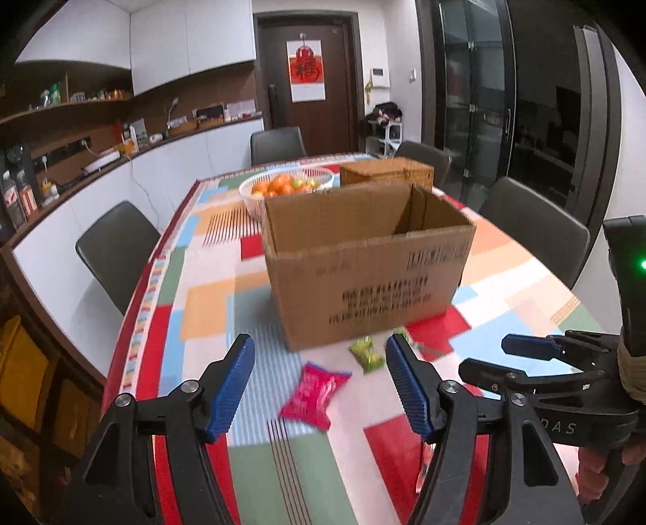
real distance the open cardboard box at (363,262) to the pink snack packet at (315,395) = 14.3 cm
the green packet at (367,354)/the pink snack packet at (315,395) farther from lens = the green packet
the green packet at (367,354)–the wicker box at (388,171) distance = 48.3 cm
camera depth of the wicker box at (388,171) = 58.2 cm
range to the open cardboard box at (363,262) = 23.1 cm
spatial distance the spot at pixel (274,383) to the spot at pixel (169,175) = 204.5 cm
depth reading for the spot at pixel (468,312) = 33.0 cm
